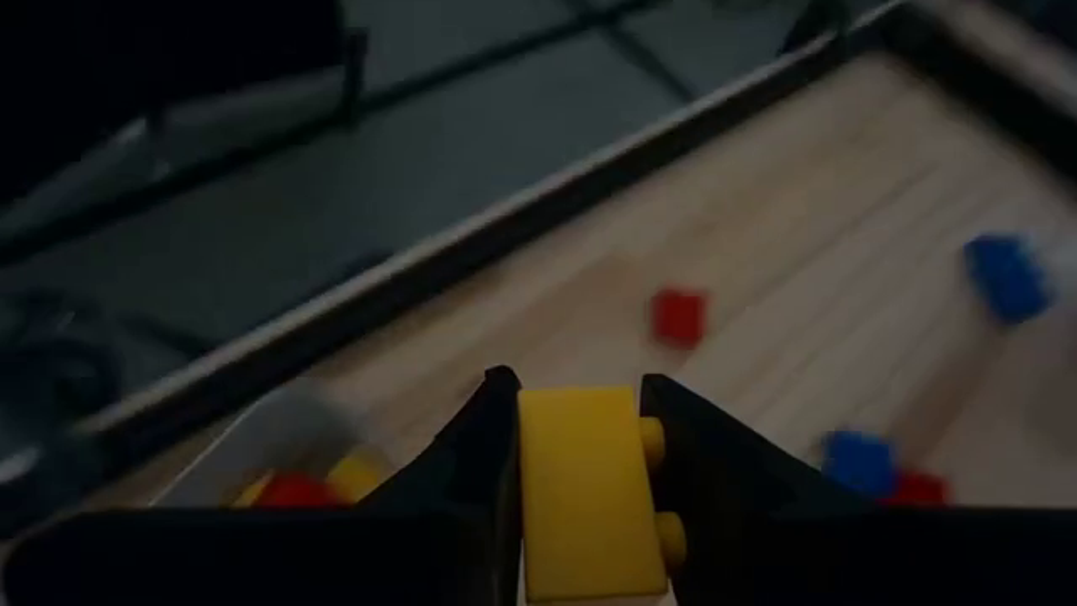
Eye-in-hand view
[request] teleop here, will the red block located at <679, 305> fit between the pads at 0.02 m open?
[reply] No.
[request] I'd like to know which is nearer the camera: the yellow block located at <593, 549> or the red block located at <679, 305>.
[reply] The yellow block.
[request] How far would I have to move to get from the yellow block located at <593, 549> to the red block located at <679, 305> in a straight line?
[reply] 11.5 in.
